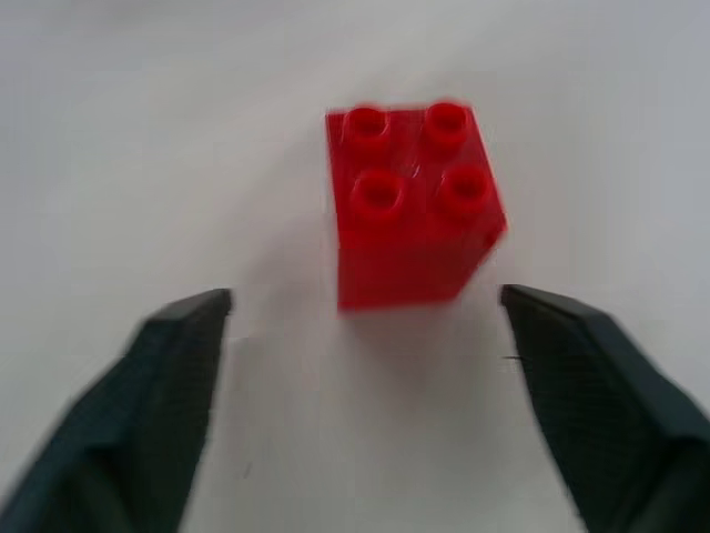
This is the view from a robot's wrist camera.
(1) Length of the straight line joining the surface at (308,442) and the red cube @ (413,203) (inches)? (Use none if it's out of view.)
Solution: Approximately 2.4 inches.
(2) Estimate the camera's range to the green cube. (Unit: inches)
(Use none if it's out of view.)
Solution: none
